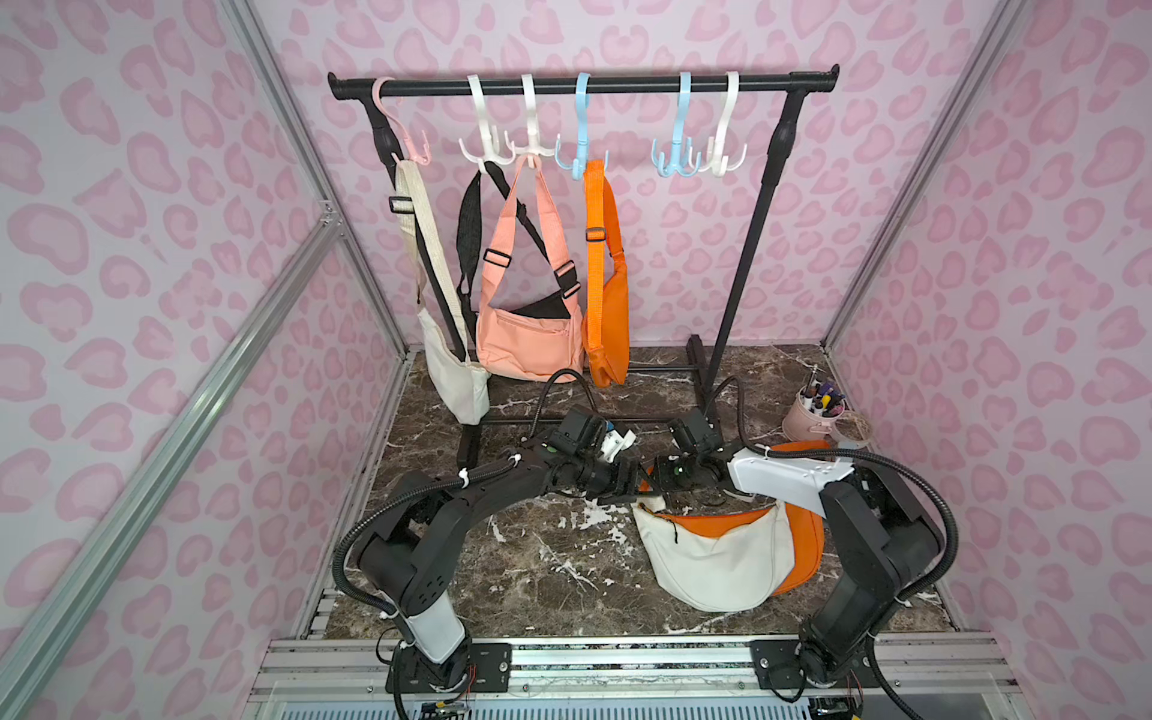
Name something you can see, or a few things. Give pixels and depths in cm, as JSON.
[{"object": "black garment rack", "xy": [368, 90], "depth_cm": 58.4}, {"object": "pink plastic hook", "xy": [376, 84], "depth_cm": 58.0}]
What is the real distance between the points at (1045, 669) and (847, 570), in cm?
49.4
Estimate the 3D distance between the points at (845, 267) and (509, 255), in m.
0.82
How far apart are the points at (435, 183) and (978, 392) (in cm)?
110.2
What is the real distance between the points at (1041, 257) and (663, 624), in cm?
84.7
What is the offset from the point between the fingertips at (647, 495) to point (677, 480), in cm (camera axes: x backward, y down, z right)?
-0.8, -2.5, 5.8
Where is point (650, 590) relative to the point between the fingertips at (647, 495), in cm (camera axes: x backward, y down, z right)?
-0.2, 17.6, 0.7
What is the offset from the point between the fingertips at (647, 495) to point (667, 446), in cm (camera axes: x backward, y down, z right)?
-19.7, -6.2, 7.1
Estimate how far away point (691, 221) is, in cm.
100.0
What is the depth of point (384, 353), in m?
1.21
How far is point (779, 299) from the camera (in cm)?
115.5
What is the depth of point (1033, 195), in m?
0.70
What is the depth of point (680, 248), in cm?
104.6
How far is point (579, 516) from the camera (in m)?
0.92
